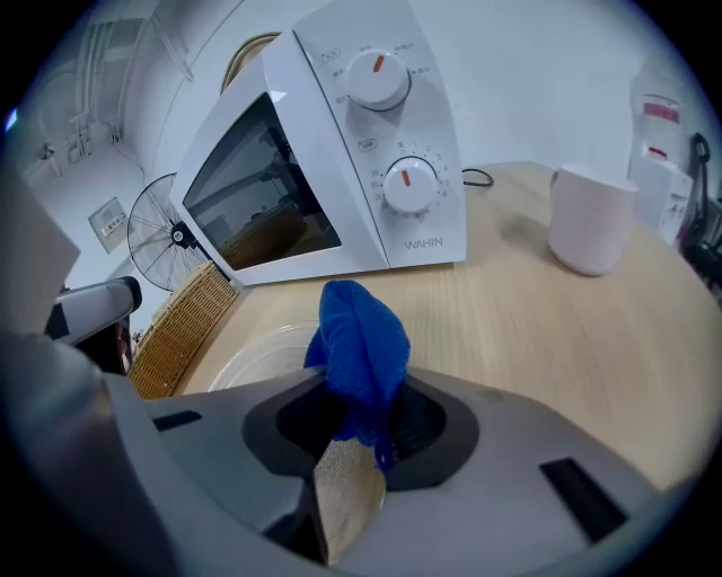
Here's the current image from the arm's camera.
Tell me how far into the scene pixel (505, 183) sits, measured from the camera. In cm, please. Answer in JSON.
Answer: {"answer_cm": 30.7}
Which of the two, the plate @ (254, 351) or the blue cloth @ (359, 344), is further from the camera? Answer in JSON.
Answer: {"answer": "plate"}
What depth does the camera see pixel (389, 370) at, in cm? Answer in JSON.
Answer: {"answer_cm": 8.2}
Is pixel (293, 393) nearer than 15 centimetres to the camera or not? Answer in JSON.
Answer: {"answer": true}
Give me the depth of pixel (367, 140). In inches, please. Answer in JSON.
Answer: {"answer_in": 4.0}
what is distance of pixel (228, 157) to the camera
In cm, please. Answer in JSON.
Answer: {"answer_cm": 13.4}
